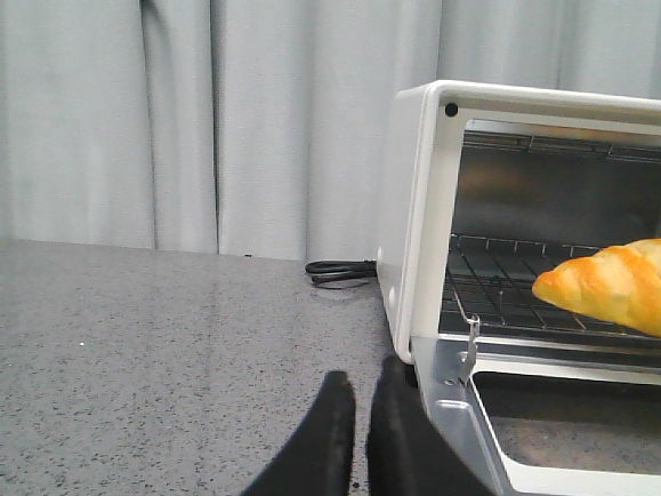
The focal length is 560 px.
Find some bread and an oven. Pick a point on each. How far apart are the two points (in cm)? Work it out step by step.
Bread: pixel (658, 286), depth ≈ 30.9 cm
Oven: pixel (589, 422), depth ≈ 36.6 cm
Difference in the image plane ≈ 9.3 cm
Depth difference = 36.6 − 30.9 = 5.7 cm
Total distance = √(difference in the image plane² + depth difference²) = √(9.3² + 5.7²) = 10.9 cm
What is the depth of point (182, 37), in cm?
61.7
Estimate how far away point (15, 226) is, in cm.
67.3
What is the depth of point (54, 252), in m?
0.631
